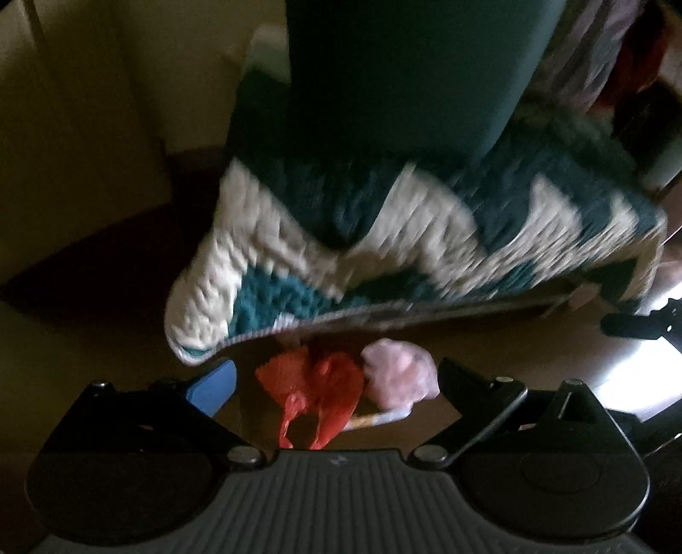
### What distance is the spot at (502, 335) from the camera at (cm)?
58.5 cm

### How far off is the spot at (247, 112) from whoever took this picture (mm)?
282 mm

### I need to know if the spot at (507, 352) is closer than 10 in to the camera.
no

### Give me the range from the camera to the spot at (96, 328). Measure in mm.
547 mm

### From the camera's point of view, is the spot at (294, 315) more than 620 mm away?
no

